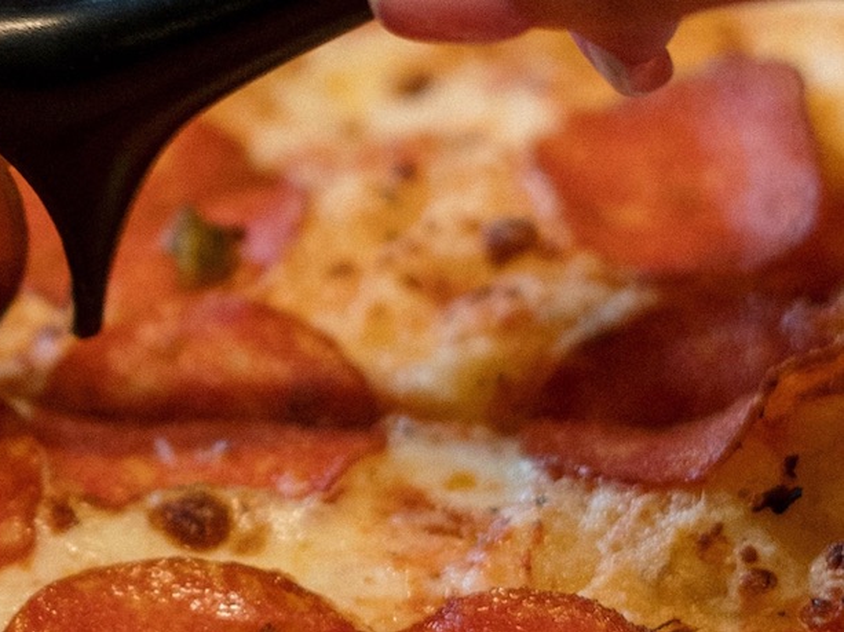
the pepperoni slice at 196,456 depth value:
207 mm
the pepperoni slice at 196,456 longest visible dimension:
40 mm
